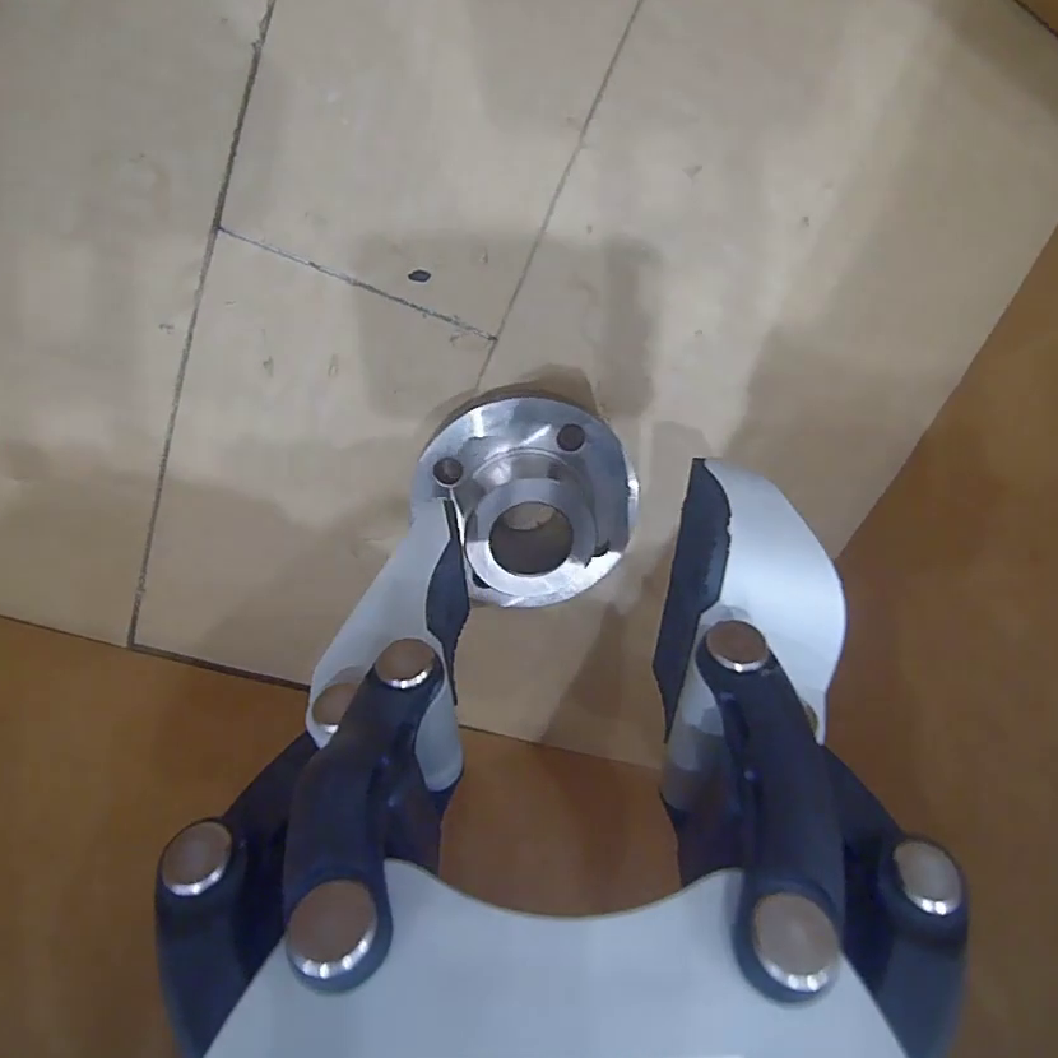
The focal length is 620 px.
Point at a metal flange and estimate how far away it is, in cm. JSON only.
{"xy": [530, 496], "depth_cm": 14.5}
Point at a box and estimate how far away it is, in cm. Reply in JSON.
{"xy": [41, 184], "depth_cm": 11.6}
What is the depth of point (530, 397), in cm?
13.8
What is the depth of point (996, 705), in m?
0.13
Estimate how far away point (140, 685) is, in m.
0.16
